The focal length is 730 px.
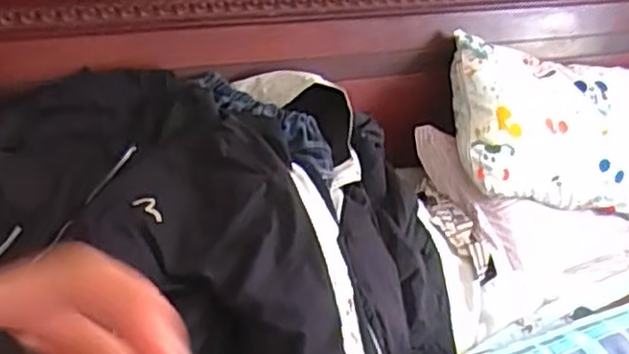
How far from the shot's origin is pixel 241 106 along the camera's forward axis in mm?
1401

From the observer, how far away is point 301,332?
101.2cm

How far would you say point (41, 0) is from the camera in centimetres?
127.6

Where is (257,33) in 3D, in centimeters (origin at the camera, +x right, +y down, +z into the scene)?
(-12.0, -30.2, 152.0)

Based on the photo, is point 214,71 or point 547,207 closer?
point 214,71

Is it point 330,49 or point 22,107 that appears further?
point 330,49

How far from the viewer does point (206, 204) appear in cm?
117.4

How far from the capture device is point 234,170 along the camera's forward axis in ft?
3.84

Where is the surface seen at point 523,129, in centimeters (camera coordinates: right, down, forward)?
(44.4, -10.0, 153.9)

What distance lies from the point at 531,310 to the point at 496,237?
0.16 metres

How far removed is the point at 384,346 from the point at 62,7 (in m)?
0.82

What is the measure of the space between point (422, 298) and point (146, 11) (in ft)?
2.45

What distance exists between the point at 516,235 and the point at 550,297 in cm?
14.6

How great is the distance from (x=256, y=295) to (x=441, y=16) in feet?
3.33

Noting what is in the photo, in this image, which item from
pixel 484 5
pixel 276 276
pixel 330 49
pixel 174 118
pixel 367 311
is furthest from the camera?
pixel 484 5

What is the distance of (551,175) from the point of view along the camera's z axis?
1.57 meters

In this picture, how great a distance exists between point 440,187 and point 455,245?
189mm

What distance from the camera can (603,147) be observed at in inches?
65.55

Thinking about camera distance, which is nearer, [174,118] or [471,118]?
[174,118]

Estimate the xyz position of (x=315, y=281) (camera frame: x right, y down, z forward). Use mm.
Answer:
(2, 153, 1064)

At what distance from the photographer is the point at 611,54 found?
2036mm

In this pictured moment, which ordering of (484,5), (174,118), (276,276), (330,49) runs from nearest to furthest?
(276,276) → (174,118) → (330,49) → (484,5)

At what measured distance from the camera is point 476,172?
1536 millimetres
